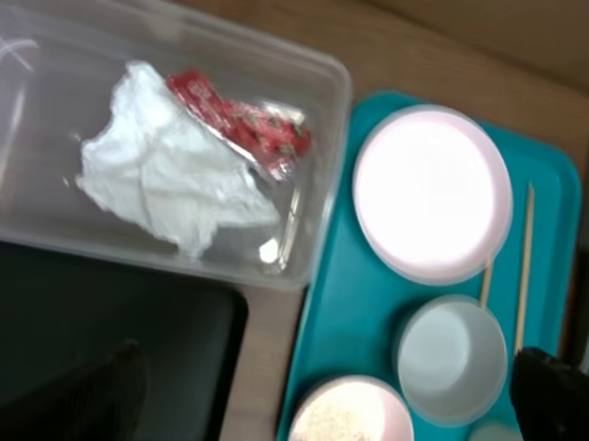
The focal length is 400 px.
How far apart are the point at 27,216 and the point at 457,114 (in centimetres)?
42.3

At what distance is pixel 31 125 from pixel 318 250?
278mm

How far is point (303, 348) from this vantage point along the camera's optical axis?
399 mm

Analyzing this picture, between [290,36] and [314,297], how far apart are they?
0.273m

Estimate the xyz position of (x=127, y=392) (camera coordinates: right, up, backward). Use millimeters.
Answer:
(-36, -37, -90)

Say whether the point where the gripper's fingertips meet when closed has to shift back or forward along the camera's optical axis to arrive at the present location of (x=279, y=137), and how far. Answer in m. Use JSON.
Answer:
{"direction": "forward", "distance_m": 0.284}

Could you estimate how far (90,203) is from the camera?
0.375 m

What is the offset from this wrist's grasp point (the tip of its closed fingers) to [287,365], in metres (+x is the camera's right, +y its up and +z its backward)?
(-0.014, -0.111, -0.304)

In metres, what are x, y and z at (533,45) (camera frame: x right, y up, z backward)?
(0.272, 0.200, -0.428)

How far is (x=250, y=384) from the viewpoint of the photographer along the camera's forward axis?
392mm

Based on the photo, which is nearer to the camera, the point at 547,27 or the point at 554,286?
the point at 547,27

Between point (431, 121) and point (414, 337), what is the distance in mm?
233

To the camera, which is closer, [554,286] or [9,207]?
[9,207]

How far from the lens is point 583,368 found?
0.423 meters

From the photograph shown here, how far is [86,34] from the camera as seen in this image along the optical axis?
0.364m

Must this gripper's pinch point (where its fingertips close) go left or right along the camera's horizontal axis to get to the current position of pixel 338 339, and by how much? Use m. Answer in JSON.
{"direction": "right", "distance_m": 0.037}

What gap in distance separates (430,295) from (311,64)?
0.889 feet

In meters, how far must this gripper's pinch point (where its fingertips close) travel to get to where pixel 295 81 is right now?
0.299

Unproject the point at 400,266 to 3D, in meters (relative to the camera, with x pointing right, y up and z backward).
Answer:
(0.112, -0.048, -0.410)

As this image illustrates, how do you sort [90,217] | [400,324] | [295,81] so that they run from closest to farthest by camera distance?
[295,81] < [90,217] < [400,324]

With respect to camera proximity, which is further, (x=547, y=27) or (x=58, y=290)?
(x=547, y=27)

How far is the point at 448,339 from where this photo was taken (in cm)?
42.3

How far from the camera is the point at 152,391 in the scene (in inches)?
14.66

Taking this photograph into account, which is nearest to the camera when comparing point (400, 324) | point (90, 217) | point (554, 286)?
point (90, 217)

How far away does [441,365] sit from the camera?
1.380 ft

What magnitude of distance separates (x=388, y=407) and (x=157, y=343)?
228mm

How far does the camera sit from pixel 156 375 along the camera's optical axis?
1.227 feet
